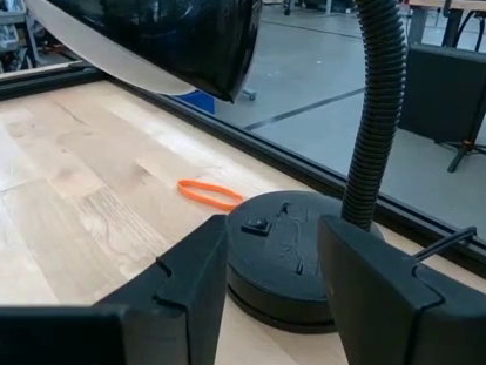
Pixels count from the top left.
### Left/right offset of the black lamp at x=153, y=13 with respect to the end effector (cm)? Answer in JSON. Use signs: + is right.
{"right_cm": -4.3}

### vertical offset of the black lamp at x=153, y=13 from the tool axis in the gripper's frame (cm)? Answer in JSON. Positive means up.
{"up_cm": 5.9}

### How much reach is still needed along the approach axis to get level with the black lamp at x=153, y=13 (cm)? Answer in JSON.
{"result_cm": 6.7}

